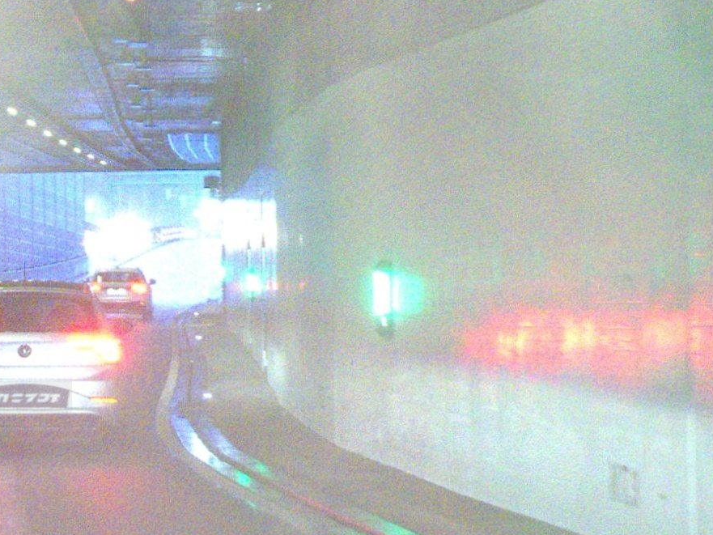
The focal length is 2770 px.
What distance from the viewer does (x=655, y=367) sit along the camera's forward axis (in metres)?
14.1

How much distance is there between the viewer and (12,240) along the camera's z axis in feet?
73.1

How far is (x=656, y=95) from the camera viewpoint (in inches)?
546

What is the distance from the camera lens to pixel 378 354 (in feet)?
72.9

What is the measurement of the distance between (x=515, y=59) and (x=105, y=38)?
2383 centimetres

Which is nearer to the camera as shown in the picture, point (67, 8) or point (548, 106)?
point (548, 106)

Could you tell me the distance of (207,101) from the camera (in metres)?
60.0

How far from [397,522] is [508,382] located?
1171 mm

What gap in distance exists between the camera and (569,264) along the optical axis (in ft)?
52.5

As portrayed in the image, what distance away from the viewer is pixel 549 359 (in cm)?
1660

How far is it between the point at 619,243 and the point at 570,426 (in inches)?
64.0

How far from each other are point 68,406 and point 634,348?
27.6ft

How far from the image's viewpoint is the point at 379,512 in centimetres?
1747

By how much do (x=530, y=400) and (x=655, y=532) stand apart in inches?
112

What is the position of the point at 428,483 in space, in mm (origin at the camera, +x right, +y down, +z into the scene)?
(512, 1524, 19689)

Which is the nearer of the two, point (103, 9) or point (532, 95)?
point (532, 95)

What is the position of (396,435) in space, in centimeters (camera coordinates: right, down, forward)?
(31, 129, 2144)

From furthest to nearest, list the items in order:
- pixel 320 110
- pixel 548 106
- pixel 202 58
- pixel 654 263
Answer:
pixel 202 58
pixel 320 110
pixel 548 106
pixel 654 263

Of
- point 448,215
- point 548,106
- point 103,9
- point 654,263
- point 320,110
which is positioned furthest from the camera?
point 103,9

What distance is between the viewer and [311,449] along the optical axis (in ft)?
77.5

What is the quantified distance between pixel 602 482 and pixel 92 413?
25.0 feet

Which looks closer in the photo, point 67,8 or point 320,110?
point 320,110

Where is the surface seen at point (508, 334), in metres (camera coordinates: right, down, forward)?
(0.96, 0.42, 17.49)
